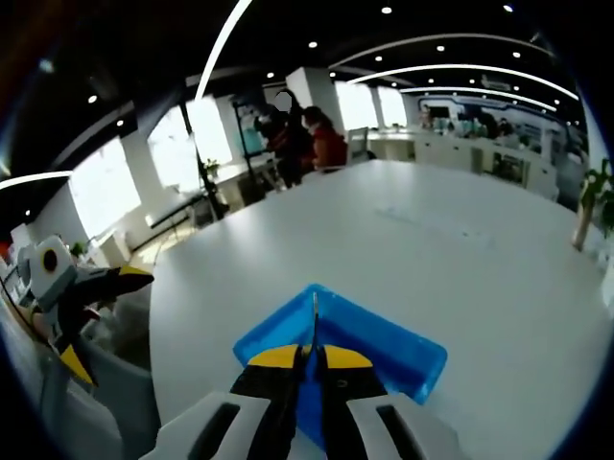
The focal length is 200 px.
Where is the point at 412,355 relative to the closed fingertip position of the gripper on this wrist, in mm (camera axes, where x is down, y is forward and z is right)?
(39, 28, 92)

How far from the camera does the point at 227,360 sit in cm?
21.9

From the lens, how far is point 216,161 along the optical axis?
2551 mm

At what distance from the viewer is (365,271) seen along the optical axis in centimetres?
31.6

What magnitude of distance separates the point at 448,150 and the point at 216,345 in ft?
8.512

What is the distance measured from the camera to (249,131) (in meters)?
1.699

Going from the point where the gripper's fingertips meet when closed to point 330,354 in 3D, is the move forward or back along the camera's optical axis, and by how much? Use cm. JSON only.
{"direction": "back", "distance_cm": 3.6}

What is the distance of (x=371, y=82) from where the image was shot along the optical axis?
3917mm

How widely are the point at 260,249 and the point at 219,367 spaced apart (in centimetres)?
27.8

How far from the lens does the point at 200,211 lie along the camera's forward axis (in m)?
2.044

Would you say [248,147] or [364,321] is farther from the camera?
[248,147]

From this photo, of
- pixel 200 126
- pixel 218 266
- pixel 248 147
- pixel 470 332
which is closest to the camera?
pixel 470 332

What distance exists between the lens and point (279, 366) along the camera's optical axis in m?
0.077

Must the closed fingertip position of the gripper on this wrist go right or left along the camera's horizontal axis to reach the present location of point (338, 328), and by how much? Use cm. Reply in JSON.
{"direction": "right", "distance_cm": 3.0}

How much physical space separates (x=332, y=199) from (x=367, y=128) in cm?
160.2

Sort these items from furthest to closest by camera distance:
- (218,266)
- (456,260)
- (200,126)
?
1. (200,126)
2. (218,266)
3. (456,260)

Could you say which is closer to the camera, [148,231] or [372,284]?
[372,284]

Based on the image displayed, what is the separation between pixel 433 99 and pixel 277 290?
6348 mm

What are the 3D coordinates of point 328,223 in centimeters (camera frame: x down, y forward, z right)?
(-5.5, 48.1, 4.5)

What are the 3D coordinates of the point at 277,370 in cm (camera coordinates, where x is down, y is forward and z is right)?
(5.2, 7.3, -1.3)

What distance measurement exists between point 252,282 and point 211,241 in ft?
0.926

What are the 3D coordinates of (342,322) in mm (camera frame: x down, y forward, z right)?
(87, 220, 37)

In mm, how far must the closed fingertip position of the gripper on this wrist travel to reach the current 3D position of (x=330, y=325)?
117

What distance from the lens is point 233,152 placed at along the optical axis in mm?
3575

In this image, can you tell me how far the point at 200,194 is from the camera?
27.01 inches

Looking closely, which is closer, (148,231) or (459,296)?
(459,296)

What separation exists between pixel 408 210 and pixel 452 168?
209.9cm
